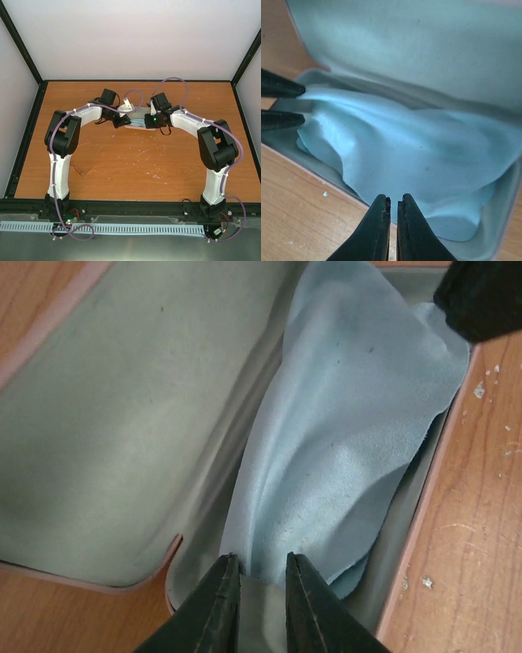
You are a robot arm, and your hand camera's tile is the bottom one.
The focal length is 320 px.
The side-to-side move that centers the gripper on the light blue cloth seen at (342, 425) is 2.8cm to the right.
Relative to where the jaws point in the wrist view, the light blue cloth seen at (342, 425) is 3.5cm up.
